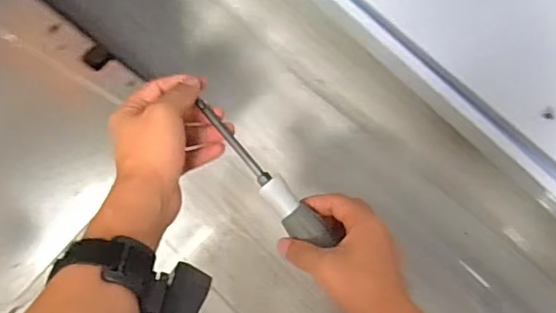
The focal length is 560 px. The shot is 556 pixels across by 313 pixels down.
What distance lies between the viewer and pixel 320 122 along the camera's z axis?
2.025 ft

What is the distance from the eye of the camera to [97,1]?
674 millimetres

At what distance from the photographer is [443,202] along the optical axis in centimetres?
59.6

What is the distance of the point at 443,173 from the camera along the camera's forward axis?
23.30 inches

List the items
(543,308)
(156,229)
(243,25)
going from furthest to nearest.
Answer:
(243,25), (543,308), (156,229)

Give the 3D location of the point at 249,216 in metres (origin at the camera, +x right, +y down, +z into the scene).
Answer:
(-0.032, 0.068, 0.627)

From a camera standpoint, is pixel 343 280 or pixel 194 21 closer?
pixel 343 280

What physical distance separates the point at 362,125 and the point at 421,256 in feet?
0.514

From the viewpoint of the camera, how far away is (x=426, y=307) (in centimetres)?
60.2

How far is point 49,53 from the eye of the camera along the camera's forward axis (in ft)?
1.179

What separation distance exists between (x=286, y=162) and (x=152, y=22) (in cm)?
22.6

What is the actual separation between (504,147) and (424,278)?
0.186 meters

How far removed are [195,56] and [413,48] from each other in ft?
0.857

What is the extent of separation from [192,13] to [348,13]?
219 millimetres

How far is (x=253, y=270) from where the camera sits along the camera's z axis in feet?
2.039

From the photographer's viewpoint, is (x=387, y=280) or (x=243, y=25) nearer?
(x=387, y=280)

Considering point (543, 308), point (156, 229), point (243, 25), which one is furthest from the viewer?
point (243, 25)

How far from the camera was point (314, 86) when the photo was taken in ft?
2.022

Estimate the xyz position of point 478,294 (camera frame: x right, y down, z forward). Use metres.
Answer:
(0.214, 0.147, 0.588)

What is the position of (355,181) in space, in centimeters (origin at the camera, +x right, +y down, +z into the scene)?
(8.5, 2.8, 61.4)

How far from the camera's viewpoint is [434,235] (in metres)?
0.601

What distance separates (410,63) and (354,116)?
11.7 centimetres
